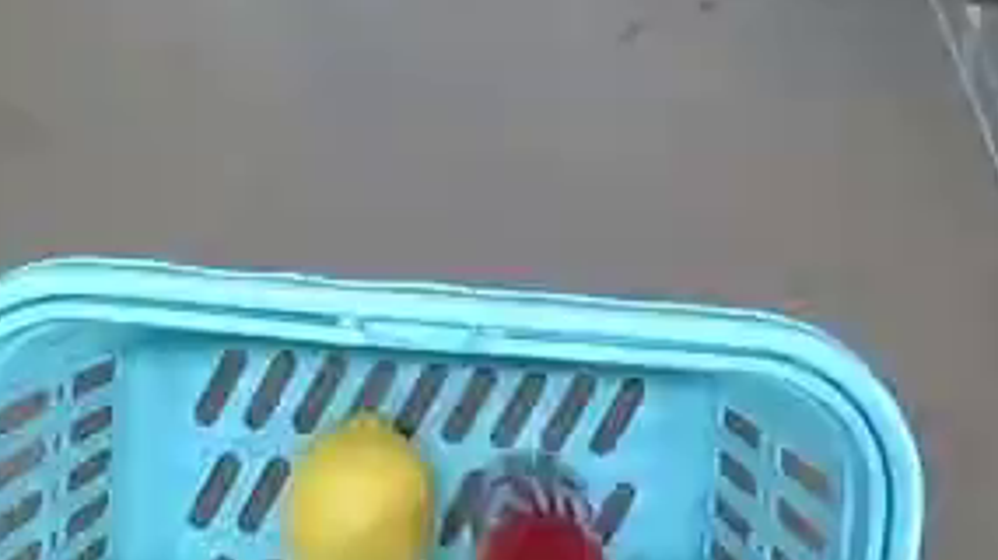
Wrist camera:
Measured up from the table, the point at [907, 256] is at 0.0 cm.
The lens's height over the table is 58.7 cm.
